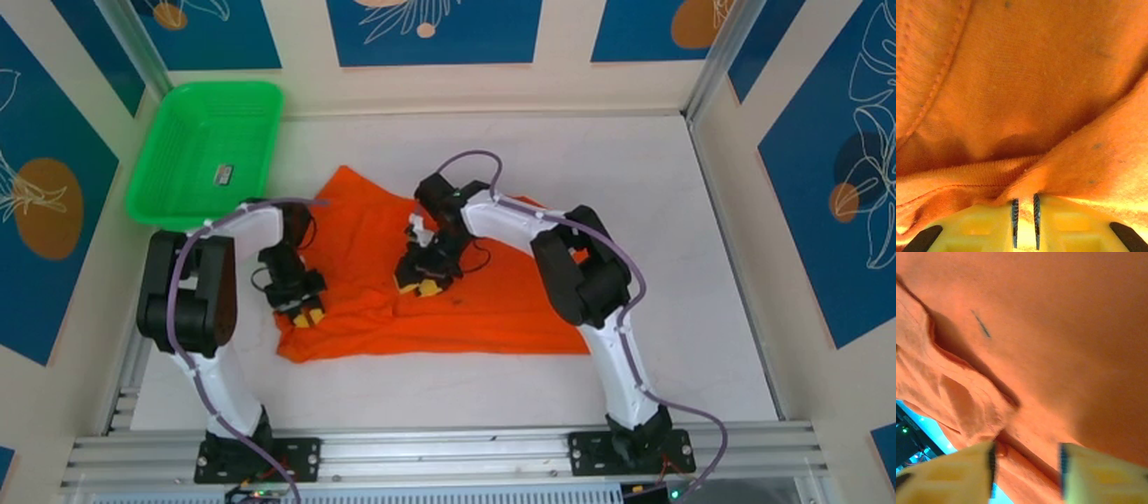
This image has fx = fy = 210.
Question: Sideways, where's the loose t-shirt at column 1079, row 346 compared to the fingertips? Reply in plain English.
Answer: Probably 0.017 m right.

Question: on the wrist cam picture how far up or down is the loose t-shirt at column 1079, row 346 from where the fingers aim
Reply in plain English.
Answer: Around 0.050 m up, I think.

